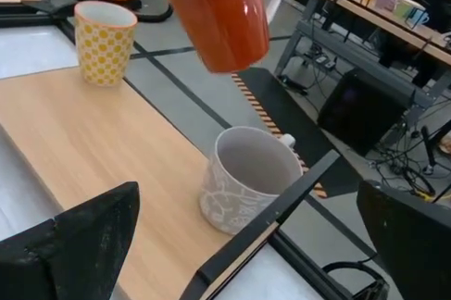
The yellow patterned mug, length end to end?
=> 12.2 centimeters.
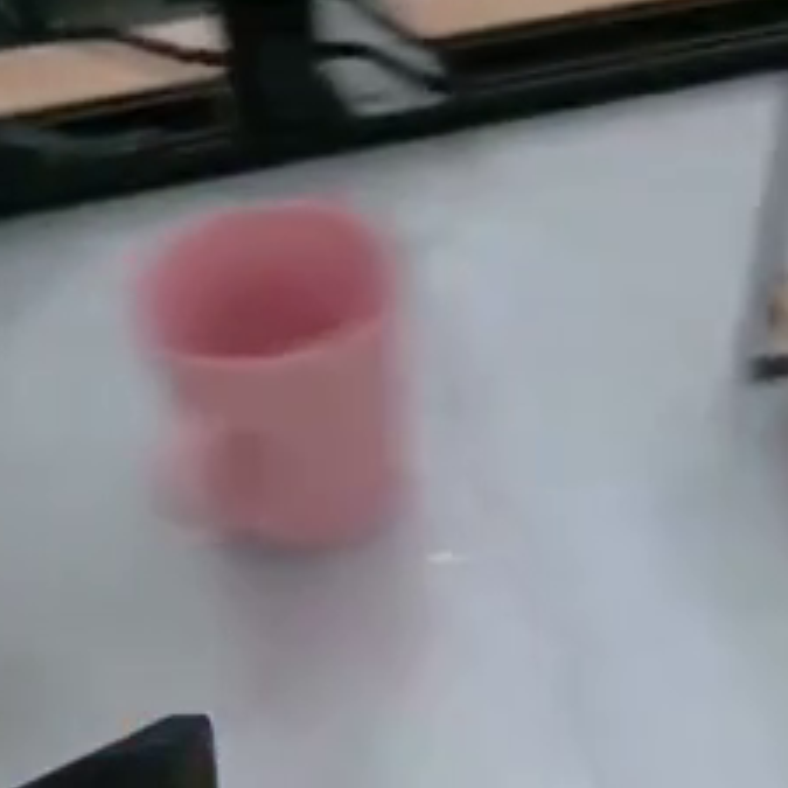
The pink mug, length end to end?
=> 11.6 centimeters.
